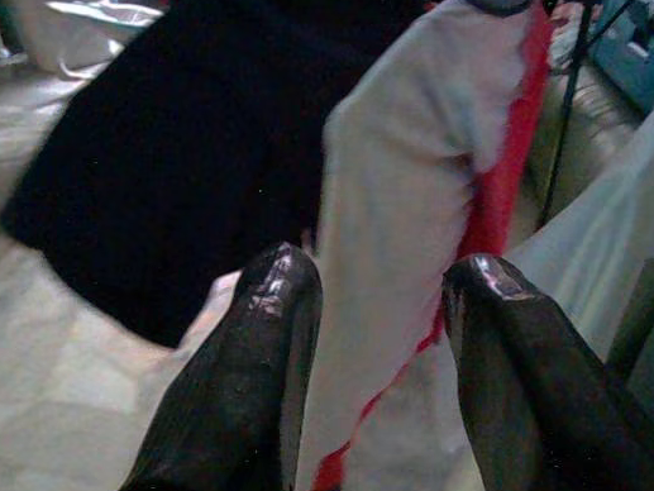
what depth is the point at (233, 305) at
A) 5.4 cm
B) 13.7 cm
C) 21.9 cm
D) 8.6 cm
D) 8.6 cm
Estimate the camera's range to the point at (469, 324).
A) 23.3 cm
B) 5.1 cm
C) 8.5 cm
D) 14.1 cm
C) 8.5 cm
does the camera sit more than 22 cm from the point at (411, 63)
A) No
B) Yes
B) Yes
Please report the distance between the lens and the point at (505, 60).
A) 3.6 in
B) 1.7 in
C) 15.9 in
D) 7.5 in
C) 15.9 in
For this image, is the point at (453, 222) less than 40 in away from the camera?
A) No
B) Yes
B) Yes
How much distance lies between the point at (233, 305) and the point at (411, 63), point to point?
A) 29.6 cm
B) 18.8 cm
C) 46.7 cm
A) 29.6 cm
